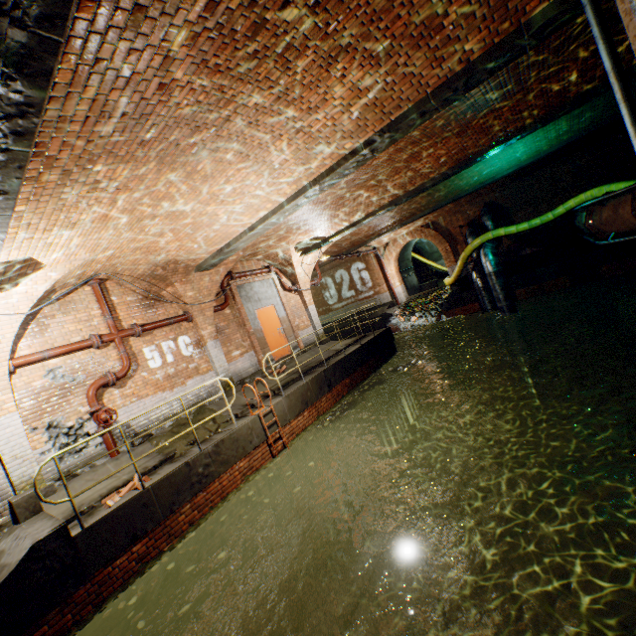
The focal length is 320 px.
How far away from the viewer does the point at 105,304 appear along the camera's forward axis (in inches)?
324

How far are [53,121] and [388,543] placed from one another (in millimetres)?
11017

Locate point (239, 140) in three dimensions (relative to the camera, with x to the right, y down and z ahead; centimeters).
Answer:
(-118, -268, 480)

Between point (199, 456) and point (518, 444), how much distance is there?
442 inches

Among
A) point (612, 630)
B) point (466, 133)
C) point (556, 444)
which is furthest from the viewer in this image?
point (556, 444)

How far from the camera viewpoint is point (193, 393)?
374 inches

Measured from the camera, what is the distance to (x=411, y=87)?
184 inches

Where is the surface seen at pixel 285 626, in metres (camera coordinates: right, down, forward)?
(-0.72, 6.90, 7.11)

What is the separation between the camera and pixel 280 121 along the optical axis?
469cm

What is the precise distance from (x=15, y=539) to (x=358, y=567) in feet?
24.3

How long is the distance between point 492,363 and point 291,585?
14409 mm

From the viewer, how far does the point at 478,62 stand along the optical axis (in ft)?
14.5

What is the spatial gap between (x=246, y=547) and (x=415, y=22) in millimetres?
9665

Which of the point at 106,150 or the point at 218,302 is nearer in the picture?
the point at 106,150

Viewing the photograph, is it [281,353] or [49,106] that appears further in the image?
[281,353]

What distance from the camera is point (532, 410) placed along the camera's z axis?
13516mm

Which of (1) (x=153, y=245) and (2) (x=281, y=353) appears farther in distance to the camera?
(2) (x=281, y=353)

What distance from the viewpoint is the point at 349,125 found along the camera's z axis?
5.15 m

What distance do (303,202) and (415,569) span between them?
371 inches

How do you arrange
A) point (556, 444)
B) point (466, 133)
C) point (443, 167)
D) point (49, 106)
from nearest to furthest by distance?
point (49, 106)
point (466, 133)
point (443, 167)
point (556, 444)

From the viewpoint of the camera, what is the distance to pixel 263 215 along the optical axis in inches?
287

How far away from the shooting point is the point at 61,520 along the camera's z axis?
5.20 meters

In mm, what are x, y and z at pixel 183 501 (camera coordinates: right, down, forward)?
(-2698, 3673, 6371)
